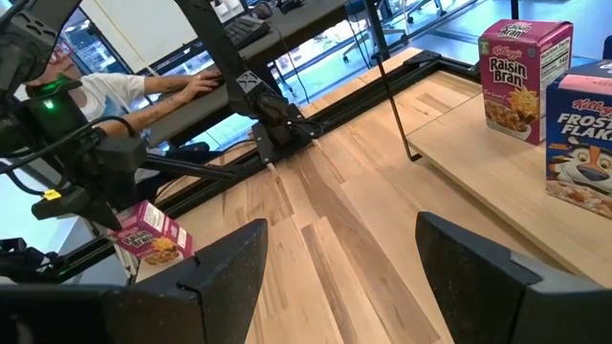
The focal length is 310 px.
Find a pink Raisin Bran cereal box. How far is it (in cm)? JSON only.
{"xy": [526, 47], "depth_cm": 29.7}
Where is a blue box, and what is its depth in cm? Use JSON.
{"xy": [579, 94], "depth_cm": 22.0}
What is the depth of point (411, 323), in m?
0.31
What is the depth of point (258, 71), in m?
0.96
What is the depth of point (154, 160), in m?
0.60
